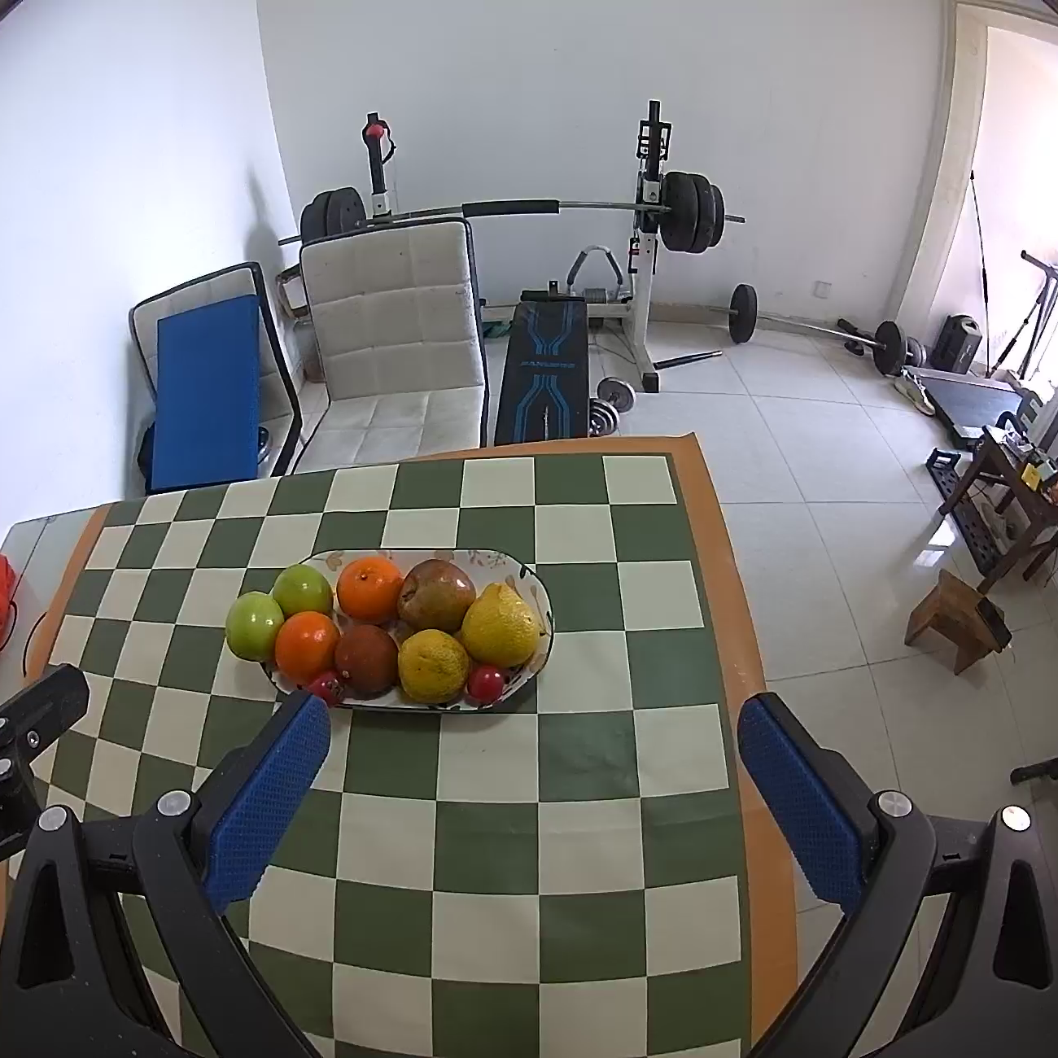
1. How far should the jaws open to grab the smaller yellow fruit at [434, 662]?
2.2 inches
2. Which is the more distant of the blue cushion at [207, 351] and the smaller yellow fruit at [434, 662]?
The blue cushion
